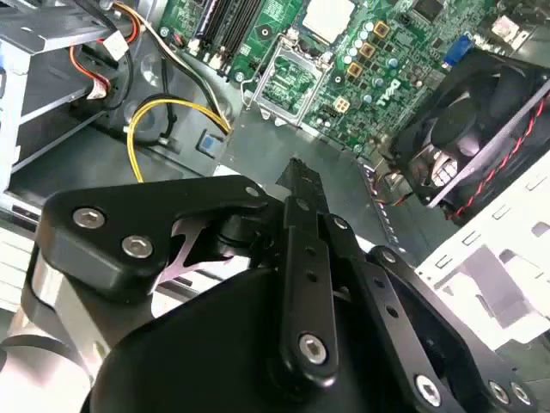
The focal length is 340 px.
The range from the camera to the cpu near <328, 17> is 27.5 centimeters.
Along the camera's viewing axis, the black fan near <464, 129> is 20.9 centimeters out.
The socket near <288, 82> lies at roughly 30.7 centimeters from the camera.
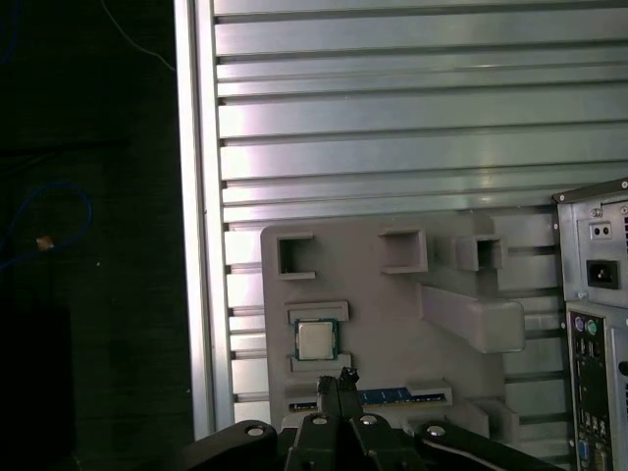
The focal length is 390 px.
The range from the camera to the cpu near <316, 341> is 34.3 centimeters.
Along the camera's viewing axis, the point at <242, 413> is 36.1 centimeters out.
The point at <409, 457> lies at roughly 9.1 centimeters from the camera.
